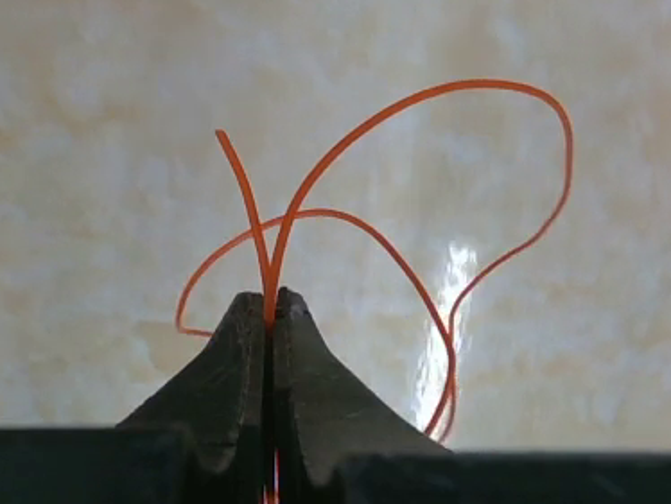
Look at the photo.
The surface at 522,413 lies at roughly 36.3 cm from the camera.
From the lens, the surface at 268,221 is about 32.6 cm away.
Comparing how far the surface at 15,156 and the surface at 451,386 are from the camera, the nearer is the surface at 15,156.
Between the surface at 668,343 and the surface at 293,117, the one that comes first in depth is the surface at 293,117.
